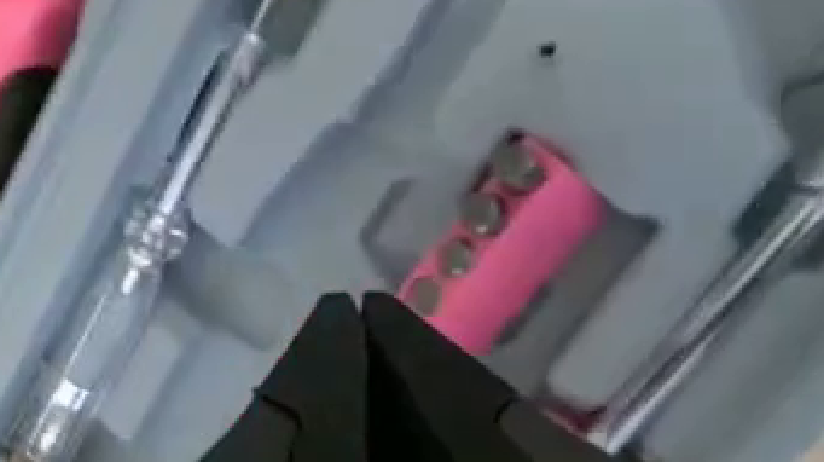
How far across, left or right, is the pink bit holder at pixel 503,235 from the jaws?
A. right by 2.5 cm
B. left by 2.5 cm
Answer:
A. right by 2.5 cm
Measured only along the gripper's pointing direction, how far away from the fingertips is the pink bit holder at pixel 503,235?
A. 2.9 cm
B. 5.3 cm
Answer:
A. 2.9 cm
